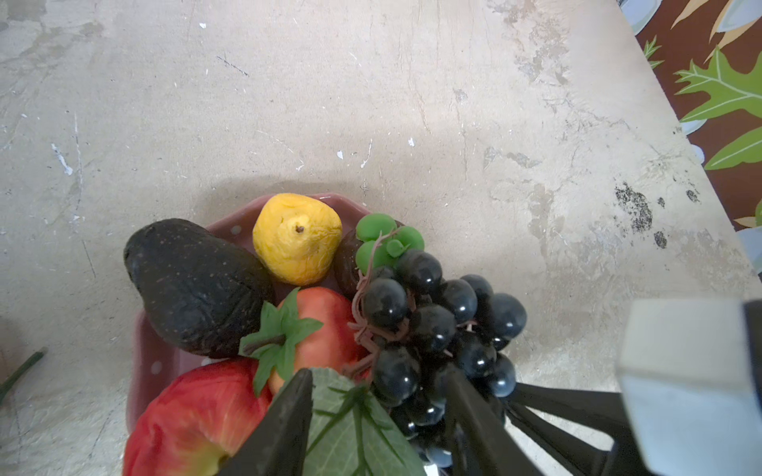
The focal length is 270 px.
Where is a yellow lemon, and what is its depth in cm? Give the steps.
Location: (297, 239)
Endpoints: (255, 222), (333, 255)
Span in pixels = √((333 - 255)² + (255 - 222)²) = 85 px
Actual span ≈ 4.9 cm
Depth = focal length · actual span / span in pixels = 270 · 4.9 / 85 = 15.6 cm
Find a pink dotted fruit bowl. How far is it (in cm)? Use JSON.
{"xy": [153, 365], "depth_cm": 15.5}
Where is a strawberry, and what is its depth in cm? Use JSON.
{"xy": [326, 325], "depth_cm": 13.4}
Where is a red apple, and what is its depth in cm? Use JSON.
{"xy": [197, 415], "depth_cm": 11.0}
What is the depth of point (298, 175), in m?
0.225
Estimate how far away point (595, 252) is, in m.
0.278
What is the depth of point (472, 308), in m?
0.114
